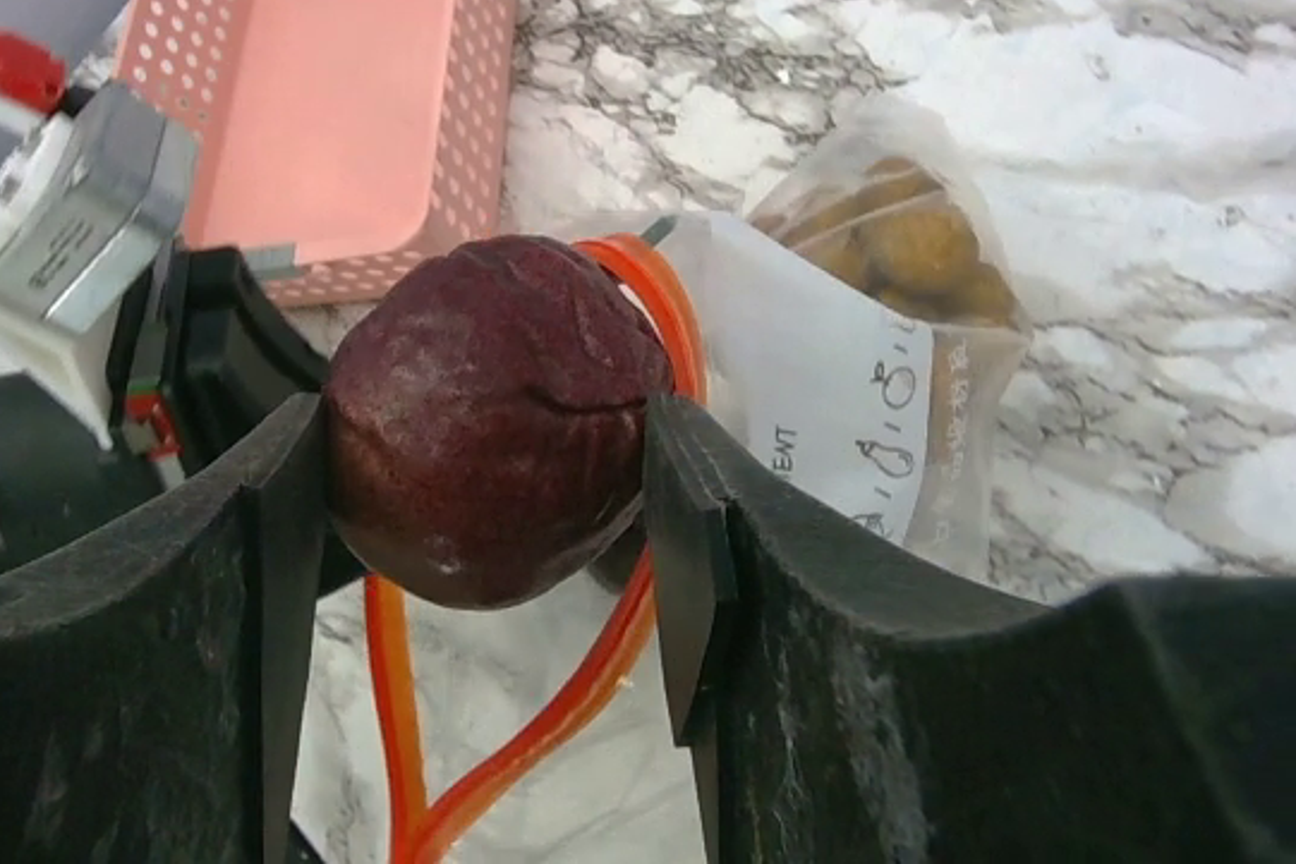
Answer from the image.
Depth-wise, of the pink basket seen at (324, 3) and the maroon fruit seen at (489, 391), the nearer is the maroon fruit.
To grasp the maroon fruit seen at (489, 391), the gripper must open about 5.7 centimeters.
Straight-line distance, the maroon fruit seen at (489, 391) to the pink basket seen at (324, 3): 50.1 centimeters.
